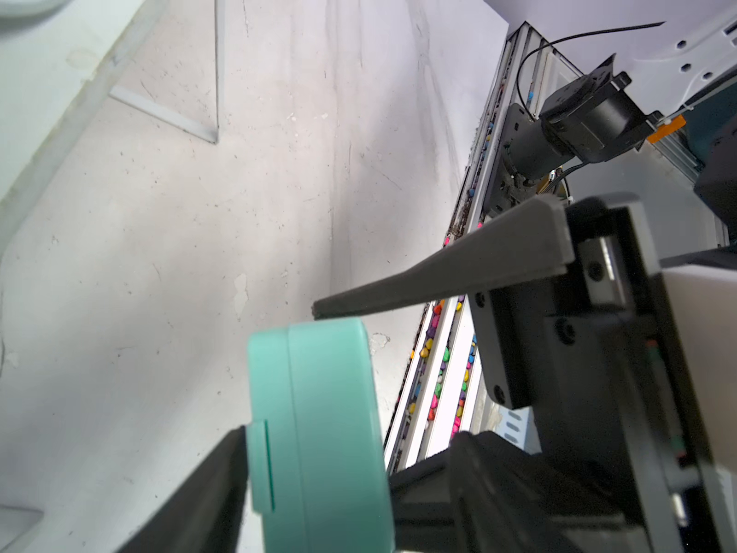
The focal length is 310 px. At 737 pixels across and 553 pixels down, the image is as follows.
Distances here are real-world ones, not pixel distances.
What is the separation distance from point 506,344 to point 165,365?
231 millimetres

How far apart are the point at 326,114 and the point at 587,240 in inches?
12.13

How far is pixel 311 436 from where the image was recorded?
7.6cm

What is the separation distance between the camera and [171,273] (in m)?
0.24

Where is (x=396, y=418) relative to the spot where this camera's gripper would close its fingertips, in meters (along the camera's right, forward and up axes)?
(0.030, 0.200, -0.076)

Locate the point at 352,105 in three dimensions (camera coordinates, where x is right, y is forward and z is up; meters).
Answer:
(-0.020, 0.360, 0.187)

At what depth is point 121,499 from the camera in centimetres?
19.7

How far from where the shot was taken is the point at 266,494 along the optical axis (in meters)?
0.07

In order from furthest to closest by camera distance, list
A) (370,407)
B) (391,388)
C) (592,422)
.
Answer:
(391,388)
(592,422)
(370,407)

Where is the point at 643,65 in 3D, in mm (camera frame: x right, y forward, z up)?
(246, 288, 177)

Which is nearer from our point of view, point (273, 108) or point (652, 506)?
point (652, 506)

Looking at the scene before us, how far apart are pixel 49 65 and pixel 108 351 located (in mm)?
182

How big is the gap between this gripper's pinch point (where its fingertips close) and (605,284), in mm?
91

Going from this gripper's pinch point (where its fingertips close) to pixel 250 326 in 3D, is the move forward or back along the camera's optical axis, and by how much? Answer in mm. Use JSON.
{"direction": "forward", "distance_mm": 161}

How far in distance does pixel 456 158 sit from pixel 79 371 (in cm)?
43.0

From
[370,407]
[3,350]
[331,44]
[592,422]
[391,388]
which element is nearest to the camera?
[370,407]

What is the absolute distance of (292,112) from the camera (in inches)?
12.71

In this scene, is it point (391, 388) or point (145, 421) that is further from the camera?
point (391, 388)

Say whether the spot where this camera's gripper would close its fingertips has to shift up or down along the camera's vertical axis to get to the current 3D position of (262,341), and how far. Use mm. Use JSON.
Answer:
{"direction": "up", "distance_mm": 34}

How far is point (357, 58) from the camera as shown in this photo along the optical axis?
38.2 cm

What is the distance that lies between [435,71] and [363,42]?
111 mm

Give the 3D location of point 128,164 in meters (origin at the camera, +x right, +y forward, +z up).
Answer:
(-0.198, 0.245, 0.086)

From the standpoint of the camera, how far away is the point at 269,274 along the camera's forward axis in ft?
0.90

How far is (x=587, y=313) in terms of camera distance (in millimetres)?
100

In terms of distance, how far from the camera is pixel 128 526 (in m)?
0.20

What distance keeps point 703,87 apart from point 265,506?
1.427 feet
